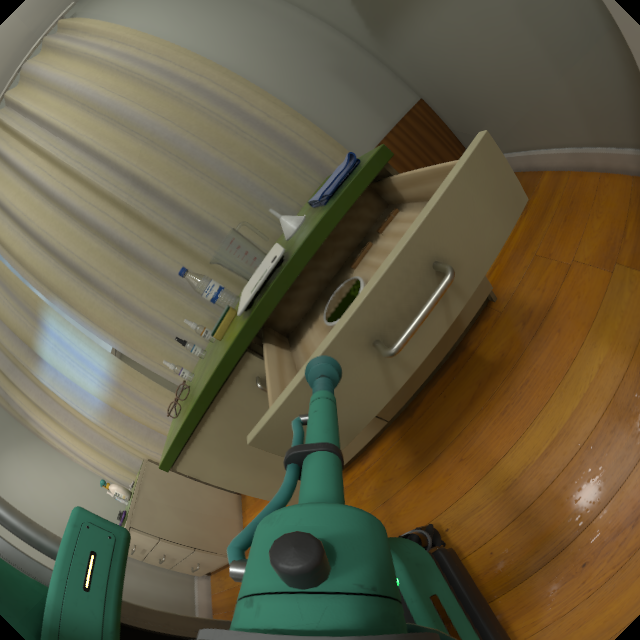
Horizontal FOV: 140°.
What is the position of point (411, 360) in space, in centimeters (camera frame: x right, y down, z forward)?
(11.2, 5.0, 30.6)

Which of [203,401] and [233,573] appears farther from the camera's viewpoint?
[203,401]

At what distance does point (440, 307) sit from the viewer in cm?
28.9

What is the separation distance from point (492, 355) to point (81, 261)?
1.452 meters

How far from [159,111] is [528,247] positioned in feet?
4.540

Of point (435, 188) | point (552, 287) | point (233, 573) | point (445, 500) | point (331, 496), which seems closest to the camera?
point (233, 573)

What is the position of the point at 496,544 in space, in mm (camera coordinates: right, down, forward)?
(379, 482, 321)

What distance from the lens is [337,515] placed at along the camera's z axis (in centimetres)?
5.7

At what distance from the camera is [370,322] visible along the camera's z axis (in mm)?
273

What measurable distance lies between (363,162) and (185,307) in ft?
2.646

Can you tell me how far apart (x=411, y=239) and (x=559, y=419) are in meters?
0.542

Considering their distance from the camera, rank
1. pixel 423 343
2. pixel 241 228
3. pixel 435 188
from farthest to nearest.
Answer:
pixel 241 228, pixel 435 188, pixel 423 343

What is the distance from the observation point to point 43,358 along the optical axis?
732mm

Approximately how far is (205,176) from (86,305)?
2.326 feet

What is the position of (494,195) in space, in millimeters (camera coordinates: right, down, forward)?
(220, -157, 254)

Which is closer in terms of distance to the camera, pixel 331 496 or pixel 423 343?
pixel 331 496

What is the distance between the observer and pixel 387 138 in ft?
2.912

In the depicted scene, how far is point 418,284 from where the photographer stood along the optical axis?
0.888 ft

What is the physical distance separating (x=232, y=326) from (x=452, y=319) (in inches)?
20.02

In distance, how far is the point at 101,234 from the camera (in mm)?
715

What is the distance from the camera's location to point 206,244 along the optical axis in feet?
2.780

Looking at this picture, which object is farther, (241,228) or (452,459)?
(241,228)

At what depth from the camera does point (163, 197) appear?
74.5cm
